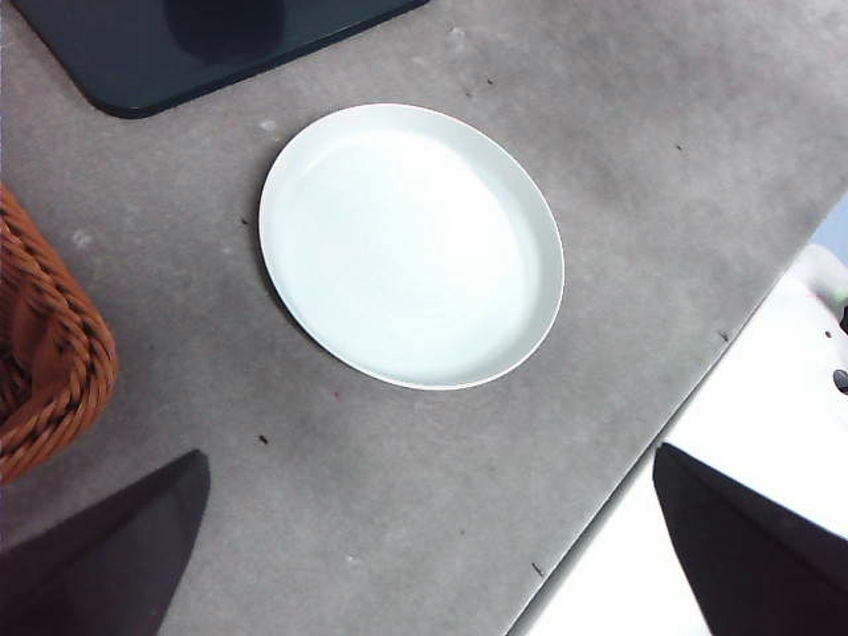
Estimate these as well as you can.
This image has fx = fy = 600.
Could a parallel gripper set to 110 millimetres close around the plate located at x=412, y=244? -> No
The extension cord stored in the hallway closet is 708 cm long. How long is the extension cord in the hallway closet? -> 708 cm
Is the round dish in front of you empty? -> Yes, the round dish is empty.
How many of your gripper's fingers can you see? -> I can see two gripper fingers.
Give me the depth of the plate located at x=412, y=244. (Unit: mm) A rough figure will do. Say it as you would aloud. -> Three hundred sixty-eight millimetres
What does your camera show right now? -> A round white dish sits on a gray surface, with part of a brown woven basket on the left, a dark tray at the top left, and dark gripper fingers at the bottom corners.
